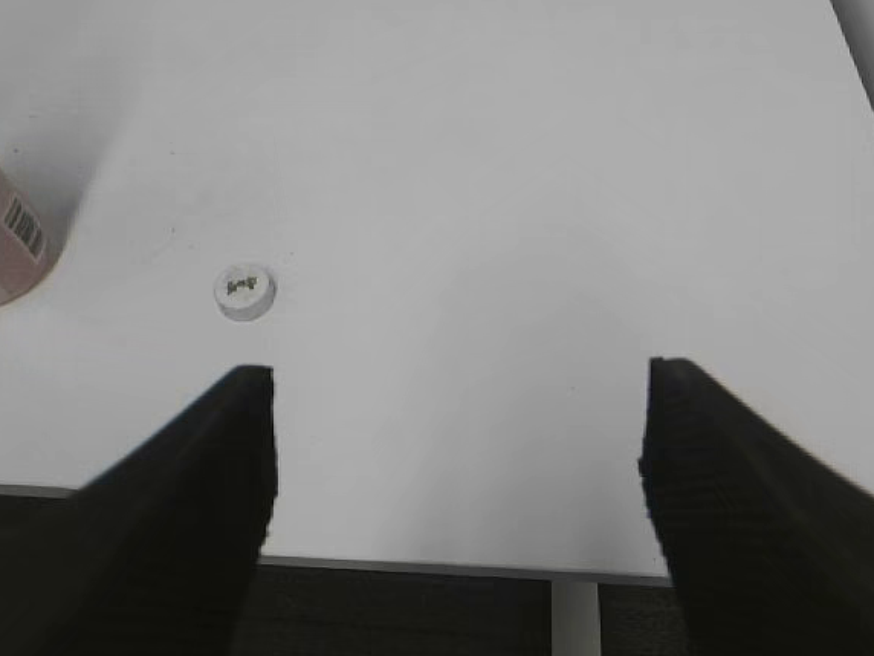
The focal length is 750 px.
### what sideways move puts the gripper in line with the bottle at (8,236)?
A: right 9 in
B: left 9 in
B

### Is the cap at (245,289) rightward of where the gripper currently is?
A: Yes
B: No
B

### remaining end effector advance to the bottle at (8,236)?
A: 10 in
B: 3 in
C: 6 in
D: 4 in
A

